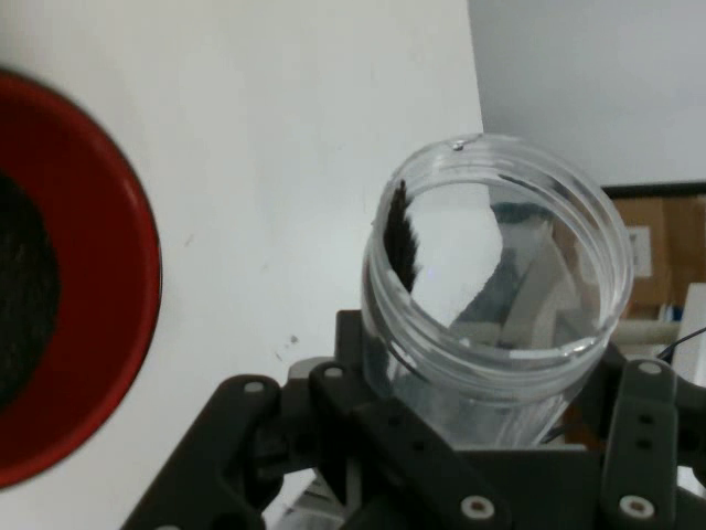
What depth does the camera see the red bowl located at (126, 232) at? About 0.305 metres
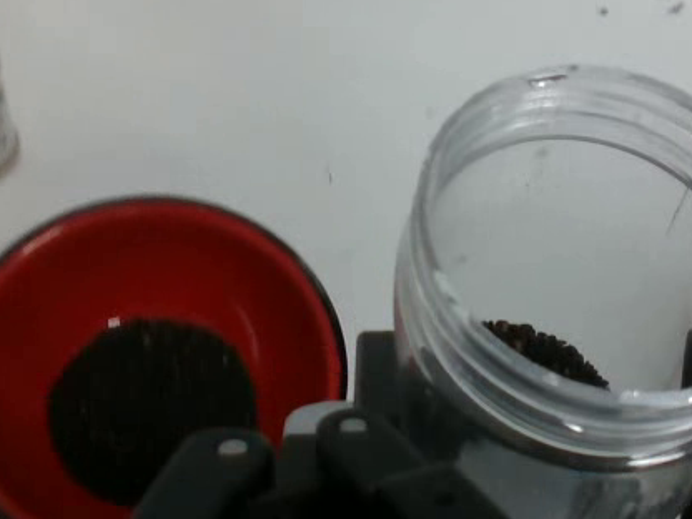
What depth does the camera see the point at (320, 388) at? About 0.409 metres
